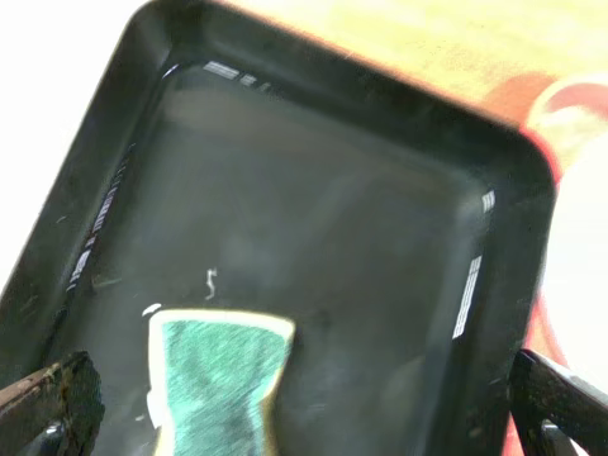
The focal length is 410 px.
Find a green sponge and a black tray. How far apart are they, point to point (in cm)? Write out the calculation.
Green sponge: at (218, 348), depth ≈ 15.3 cm
Black tray: at (269, 166), depth ≈ 19.3 cm
Difference across the image ≈ 7.6 cm
Depth difference = 19.3 - 15.3 = 4.0 cm
Distance = √(difference across the image² + depth difference²) = √(7.6² + 4.0²) = 8.6 cm
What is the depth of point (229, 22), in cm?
16.7
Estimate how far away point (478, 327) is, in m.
0.189
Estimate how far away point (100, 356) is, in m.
0.169
